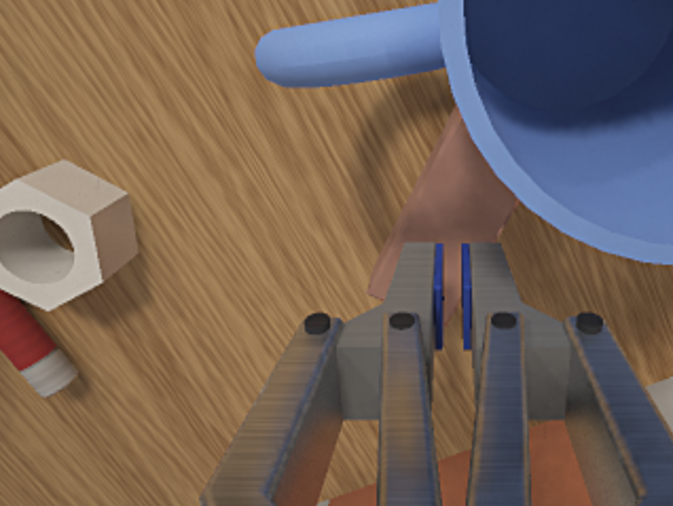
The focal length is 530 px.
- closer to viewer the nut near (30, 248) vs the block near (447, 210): block
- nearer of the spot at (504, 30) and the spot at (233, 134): spot at (504, 30)
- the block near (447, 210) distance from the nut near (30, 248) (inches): 5.5
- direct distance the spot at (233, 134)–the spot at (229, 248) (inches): 1.6
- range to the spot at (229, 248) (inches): 7.7
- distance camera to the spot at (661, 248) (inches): 2.6
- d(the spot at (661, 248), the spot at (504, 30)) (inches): 3.9
